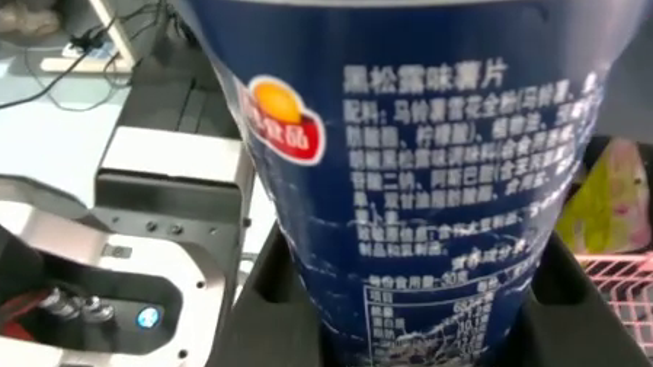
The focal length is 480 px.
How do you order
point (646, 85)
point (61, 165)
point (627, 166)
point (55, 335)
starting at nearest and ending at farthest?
point (646, 85) → point (55, 335) → point (627, 166) → point (61, 165)

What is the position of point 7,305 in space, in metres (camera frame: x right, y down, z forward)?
(-0.233, 0.089, 0.370)

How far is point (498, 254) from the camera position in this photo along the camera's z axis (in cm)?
6.2

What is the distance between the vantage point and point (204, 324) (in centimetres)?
40.9

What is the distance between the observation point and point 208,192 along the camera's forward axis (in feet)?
1.51

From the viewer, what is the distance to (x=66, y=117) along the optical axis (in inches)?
60.31

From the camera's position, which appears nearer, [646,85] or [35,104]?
[646,85]

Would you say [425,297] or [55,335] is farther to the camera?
[55,335]

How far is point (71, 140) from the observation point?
1.48m

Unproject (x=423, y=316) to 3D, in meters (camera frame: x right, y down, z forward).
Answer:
(0.015, 0.020, 0.071)

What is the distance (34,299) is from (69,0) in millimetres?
1761

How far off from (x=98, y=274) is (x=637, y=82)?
469 mm

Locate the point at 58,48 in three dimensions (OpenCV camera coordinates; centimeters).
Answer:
(-91.3, -46.3, 169.7)

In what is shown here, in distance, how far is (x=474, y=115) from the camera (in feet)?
0.15

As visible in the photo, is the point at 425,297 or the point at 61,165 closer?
the point at 425,297

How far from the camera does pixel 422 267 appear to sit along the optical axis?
2.45 inches

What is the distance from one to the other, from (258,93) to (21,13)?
207.7 cm

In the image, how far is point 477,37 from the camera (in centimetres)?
4.0

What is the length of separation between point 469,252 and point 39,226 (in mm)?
436

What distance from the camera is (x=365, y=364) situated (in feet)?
0.28

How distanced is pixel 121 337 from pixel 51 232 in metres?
0.11

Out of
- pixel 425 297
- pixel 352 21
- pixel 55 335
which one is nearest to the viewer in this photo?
pixel 352 21

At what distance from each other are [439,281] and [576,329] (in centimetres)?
3.0
